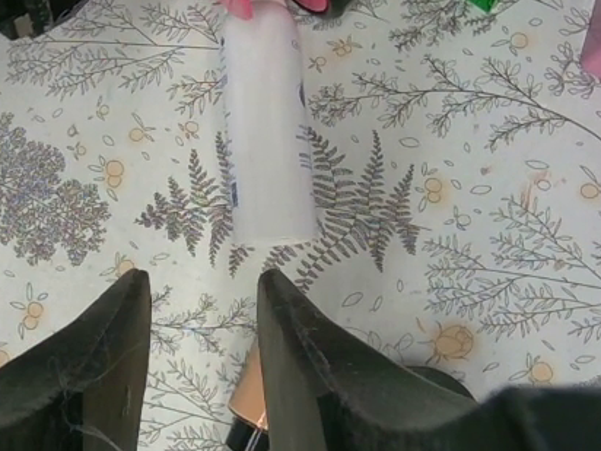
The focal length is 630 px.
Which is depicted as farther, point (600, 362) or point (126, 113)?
point (126, 113)

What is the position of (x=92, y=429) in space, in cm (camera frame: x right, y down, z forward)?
(-2.6, 2.5, 7.5)

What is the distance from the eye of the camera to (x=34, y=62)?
0.375 m

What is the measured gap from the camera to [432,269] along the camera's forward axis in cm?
35.3

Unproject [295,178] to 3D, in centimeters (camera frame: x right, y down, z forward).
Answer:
(-0.4, -2.4, 32.4)

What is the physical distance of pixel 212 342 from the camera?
13.85 inches

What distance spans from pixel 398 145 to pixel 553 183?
0.082 m

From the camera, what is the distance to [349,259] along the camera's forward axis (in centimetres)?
35.5

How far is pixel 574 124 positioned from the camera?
1.178 feet

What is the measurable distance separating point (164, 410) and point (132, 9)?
0.241 metres

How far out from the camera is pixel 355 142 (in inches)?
14.25

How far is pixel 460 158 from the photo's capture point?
35.9cm

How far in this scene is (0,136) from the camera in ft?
1.215

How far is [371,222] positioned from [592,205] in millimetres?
113

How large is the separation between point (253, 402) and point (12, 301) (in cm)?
16.0

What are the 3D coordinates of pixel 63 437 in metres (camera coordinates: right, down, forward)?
(-0.024, 0.021, 0.061)

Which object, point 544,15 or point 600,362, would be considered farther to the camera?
point 544,15

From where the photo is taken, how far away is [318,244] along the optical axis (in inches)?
14.02

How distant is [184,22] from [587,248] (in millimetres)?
257

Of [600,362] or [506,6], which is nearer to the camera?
[600,362]

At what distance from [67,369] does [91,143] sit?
0.309 m
